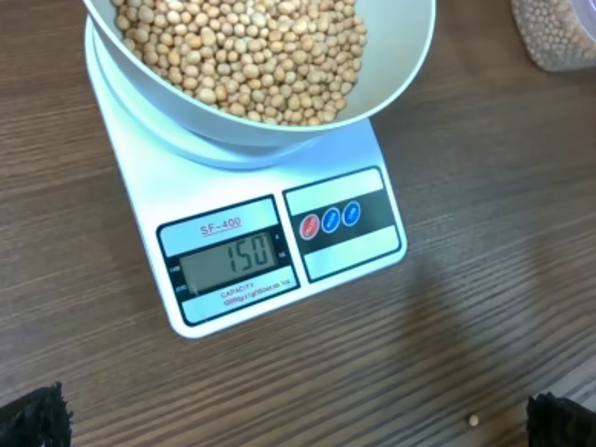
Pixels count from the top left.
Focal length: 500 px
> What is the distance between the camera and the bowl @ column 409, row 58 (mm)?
roughly 238 mm
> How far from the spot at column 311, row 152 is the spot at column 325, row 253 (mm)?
roughly 60 mm
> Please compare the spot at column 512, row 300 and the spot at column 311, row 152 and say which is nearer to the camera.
the spot at column 311, row 152
